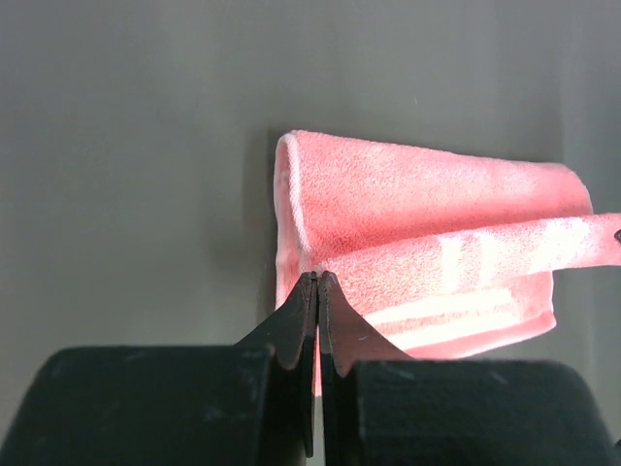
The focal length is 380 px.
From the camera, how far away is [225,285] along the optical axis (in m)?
0.183

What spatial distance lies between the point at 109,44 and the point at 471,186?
19.5 cm

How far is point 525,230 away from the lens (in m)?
0.211

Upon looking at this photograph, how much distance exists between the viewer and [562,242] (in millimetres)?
229

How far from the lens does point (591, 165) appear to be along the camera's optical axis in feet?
1.105

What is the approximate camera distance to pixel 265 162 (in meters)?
0.189

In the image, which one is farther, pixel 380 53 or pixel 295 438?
pixel 380 53

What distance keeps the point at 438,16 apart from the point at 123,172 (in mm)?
208

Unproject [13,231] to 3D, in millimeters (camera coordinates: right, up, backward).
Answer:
(-114, 1, -142)

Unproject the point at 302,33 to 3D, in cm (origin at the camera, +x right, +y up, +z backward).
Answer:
(-0.7, 10.2, -19.3)

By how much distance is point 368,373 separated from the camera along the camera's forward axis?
0.033m

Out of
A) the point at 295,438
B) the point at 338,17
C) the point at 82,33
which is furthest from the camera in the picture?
the point at 338,17

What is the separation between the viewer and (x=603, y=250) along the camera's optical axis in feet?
0.845

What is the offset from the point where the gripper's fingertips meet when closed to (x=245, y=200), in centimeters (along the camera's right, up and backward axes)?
(-3.5, 3.5, -3.6)

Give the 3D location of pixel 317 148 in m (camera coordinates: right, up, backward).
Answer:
(0.001, 0.040, -0.176)

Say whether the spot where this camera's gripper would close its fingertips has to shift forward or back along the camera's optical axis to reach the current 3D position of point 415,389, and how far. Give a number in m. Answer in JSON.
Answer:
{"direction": "back", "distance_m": 0.118}

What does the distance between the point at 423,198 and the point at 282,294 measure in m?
0.091

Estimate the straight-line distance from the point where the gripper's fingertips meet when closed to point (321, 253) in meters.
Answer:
0.021

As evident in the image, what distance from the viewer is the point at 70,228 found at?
5.92 inches

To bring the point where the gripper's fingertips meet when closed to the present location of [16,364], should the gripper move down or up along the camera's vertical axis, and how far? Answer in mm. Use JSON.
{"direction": "down", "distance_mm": 31}

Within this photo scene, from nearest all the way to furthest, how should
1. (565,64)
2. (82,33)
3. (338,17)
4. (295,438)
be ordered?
(295,438)
(82,33)
(338,17)
(565,64)

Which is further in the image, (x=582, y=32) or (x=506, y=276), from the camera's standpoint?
(x=582, y=32)

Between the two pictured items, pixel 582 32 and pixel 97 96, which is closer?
pixel 97 96

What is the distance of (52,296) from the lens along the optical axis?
14.9 cm

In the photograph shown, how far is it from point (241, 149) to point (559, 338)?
1.054 feet

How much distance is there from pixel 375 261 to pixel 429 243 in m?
0.032

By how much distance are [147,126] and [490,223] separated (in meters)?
0.192
